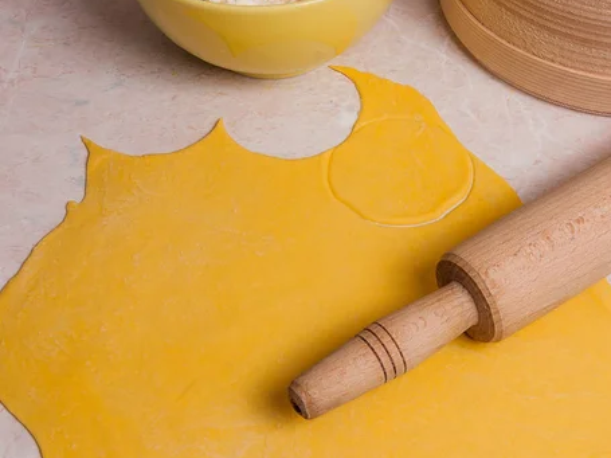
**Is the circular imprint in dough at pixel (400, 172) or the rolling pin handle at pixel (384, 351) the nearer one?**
Going with the rolling pin handle.

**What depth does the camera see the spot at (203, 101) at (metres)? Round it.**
0.77 m.

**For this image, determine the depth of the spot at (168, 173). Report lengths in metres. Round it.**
Somewhere near 0.73 m.

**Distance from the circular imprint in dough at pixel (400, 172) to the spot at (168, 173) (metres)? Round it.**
Approximately 0.12 m.

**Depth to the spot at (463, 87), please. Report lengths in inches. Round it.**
I'd say 31 in.

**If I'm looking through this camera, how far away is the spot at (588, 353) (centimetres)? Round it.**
It's 67 cm away.

